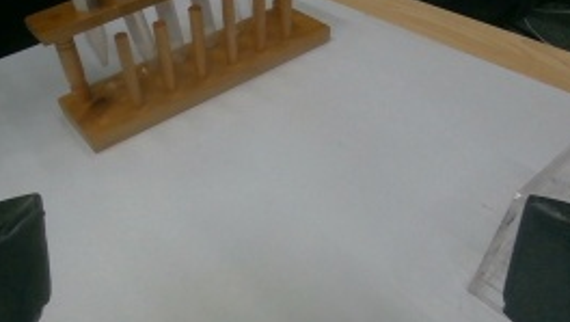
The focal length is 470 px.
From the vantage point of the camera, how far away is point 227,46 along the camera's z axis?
386 millimetres

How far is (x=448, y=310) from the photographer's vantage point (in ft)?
0.813

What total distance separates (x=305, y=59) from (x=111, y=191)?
0.697 feet

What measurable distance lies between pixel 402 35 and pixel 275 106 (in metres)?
0.159

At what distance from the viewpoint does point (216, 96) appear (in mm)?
388

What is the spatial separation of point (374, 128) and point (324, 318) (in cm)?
16.2

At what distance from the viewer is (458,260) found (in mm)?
271

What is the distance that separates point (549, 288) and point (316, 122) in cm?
28.7

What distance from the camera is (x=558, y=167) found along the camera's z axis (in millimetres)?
221

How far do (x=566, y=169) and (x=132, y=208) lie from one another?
0.774ft

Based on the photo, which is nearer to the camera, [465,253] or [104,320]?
[104,320]

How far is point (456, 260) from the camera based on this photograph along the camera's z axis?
10.65 inches

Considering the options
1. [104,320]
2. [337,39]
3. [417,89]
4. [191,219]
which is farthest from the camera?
[337,39]

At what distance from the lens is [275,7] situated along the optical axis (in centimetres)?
44.0

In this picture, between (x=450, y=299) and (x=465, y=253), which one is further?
(x=465, y=253)

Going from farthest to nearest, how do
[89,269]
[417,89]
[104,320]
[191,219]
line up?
[417,89] > [191,219] > [89,269] > [104,320]

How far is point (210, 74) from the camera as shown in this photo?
0.385 metres

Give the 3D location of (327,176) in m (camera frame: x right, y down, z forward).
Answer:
(0.027, 0.010, 0.320)

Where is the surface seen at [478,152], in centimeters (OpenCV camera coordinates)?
(12.9, -0.5, 33.7)

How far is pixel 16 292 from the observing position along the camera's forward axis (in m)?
0.069

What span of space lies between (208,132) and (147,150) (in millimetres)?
47

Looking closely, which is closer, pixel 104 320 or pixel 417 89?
pixel 104 320

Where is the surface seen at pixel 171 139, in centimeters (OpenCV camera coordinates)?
(-8.6, -1.6, 34.8)
